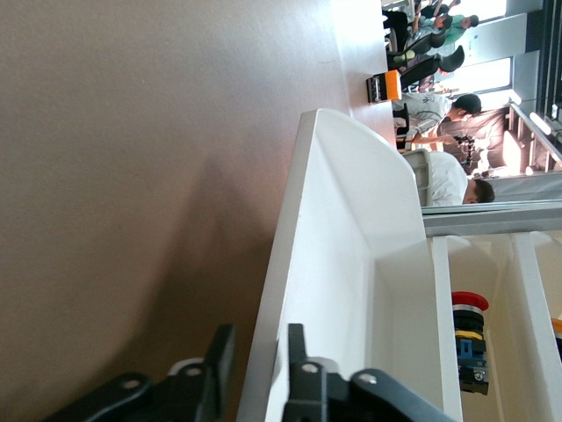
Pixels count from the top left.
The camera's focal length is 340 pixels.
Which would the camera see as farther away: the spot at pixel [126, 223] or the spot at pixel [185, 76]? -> the spot at pixel [185, 76]
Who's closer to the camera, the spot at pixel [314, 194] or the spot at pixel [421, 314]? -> the spot at pixel [314, 194]
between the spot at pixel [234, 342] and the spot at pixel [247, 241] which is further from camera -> the spot at pixel [247, 241]
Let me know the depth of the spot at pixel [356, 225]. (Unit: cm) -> 29.3 cm
